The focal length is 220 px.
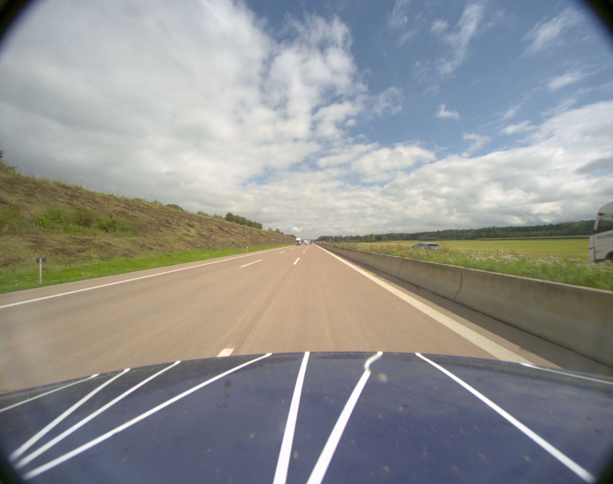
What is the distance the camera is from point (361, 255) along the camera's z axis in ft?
49.9

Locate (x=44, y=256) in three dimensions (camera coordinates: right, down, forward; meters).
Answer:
(-16.90, 0.74, 13.81)

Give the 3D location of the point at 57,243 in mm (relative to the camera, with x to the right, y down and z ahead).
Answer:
(-18051, -70, 15528)

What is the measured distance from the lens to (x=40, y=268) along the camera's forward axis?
12731 millimetres

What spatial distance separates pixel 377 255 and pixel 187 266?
47.4ft

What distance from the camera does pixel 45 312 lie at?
19.2 ft

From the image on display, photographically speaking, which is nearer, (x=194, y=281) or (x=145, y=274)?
(x=194, y=281)

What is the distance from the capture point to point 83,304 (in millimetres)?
6563

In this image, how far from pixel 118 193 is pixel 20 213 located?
62.7ft

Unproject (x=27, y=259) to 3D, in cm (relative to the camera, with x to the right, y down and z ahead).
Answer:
(-1669, 91, 1280)

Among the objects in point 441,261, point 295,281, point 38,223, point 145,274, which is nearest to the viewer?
point 441,261

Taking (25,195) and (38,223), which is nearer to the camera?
(38,223)

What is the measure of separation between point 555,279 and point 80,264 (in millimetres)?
23096

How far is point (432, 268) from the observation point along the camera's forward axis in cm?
630

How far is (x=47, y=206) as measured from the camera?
54.4ft

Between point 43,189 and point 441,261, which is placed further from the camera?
point 43,189

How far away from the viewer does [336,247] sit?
31.1m

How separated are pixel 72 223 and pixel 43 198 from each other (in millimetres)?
5552

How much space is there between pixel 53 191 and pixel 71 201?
1.58 m

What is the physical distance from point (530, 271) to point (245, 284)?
27.8 feet

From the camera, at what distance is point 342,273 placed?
437 inches

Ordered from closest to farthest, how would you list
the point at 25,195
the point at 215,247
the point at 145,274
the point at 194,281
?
the point at 194,281 < the point at 145,274 < the point at 25,195 < the point at 215,247

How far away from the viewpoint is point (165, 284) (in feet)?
31.1
